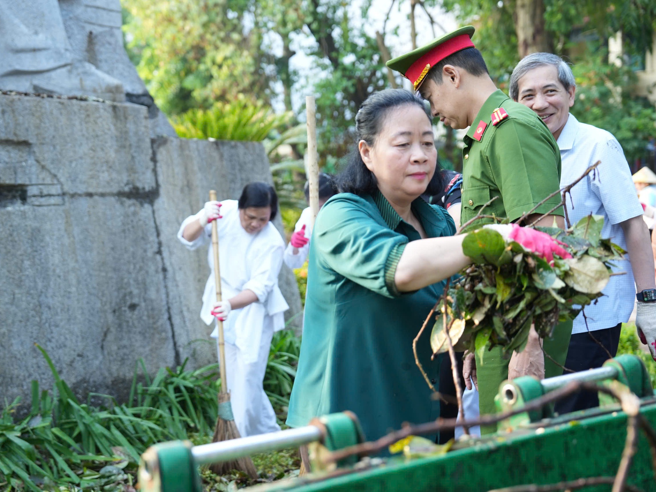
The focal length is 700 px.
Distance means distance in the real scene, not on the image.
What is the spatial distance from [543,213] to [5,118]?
3.81 m

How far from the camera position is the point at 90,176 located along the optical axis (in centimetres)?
502

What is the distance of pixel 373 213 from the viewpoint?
2.06 m

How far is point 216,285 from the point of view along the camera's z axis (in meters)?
4.81

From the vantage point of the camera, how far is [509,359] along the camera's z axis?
2.08 metres

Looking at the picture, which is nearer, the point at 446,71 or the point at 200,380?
the point at 446,71

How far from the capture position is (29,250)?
465cm

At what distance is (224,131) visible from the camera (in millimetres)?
7014

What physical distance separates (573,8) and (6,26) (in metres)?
8.84

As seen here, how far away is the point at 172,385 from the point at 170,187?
161 cm

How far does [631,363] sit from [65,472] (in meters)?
3.57

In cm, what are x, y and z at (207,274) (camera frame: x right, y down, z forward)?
(-104, 24, 601)

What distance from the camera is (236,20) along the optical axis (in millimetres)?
15098

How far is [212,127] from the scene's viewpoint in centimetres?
700

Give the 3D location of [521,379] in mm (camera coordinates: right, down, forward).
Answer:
(349, 243, 1266)

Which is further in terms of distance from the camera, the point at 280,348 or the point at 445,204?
the point at 280,348

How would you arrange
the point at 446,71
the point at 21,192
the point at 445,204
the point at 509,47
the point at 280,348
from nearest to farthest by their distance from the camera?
the point at 446,71, the point at 445,204, the point at 21,192, the point at 280,348, the point at 509,47

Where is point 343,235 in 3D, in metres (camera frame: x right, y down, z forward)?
(0.04, -0.03, 1.83)

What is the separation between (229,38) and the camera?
50.3ft

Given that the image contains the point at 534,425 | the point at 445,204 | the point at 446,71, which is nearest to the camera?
the point at 534,425

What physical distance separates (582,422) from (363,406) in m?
0.96

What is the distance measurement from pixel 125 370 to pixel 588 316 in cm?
351

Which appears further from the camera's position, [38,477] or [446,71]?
[38,477]
